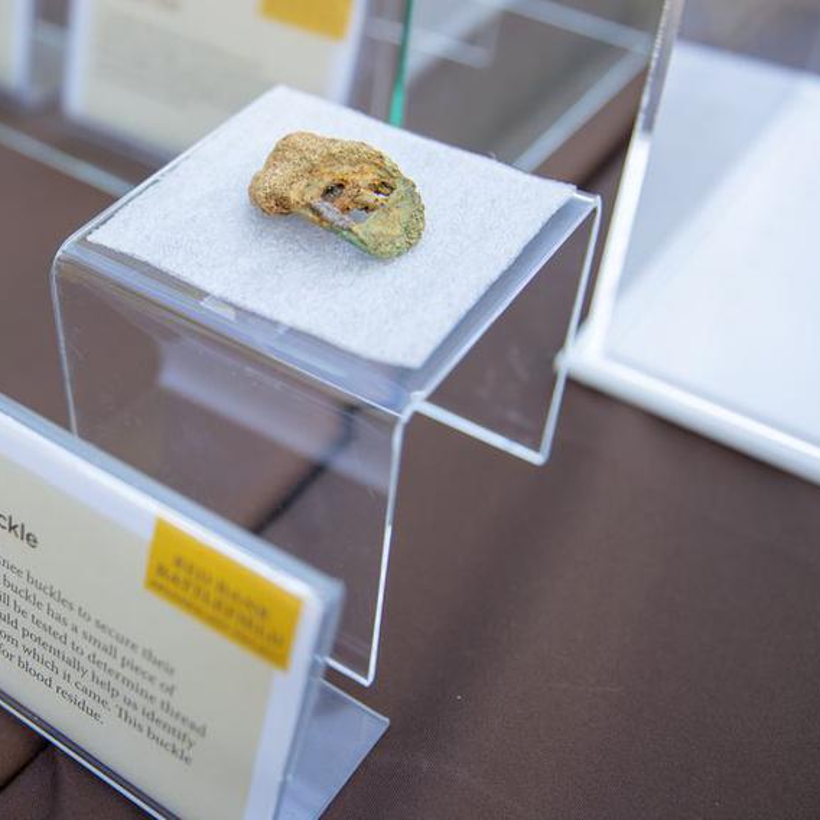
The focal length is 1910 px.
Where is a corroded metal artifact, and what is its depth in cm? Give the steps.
Position in the image: (342, 192)
Edges: (266, 160), (423, 225)
Apparent size = √((423 - 266)² + (225 - 160)²) = 170 px
True size ≈ 3.9 cm
Distance = focal length · true size / apparent size = 1910 · 3.9 / 170 = 43.8 cm
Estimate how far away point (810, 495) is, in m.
0.504
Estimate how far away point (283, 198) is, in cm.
43.8
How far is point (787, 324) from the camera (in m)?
0.555
